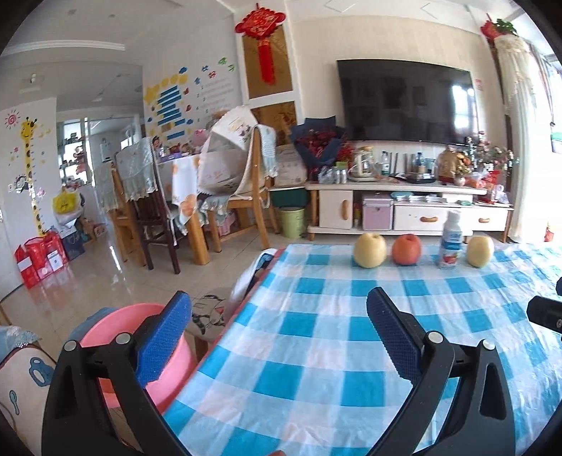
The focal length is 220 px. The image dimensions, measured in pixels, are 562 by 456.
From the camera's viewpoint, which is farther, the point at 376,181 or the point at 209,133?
the point at 376,181

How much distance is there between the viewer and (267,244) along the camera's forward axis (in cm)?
160.6

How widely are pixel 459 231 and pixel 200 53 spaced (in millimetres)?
2608

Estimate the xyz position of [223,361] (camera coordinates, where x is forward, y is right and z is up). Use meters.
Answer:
(0.266, -0.083, -0.194)

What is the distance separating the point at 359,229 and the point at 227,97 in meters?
1.690

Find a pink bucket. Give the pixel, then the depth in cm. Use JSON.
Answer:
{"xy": [114, 329], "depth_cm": 29.1}

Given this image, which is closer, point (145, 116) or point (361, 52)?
point (361, 52)

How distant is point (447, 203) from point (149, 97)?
3.342 metres

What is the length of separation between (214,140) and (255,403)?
1.401m

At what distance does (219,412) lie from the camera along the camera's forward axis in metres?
0.188

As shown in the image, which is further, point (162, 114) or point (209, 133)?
point (162, 114)

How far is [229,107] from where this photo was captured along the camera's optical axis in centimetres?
183.0

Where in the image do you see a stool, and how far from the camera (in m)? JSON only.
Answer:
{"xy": [207, 311], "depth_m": 0.653}

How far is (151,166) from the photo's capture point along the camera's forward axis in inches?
42.38

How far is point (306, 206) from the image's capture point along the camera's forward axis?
170.7 cm

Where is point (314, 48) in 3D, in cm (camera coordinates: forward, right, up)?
(138.3, 28.7, 152.6)

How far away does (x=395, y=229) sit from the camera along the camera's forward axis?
4.674 ft

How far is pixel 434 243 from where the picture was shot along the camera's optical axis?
4.434 ft

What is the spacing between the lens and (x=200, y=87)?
183.0 cm
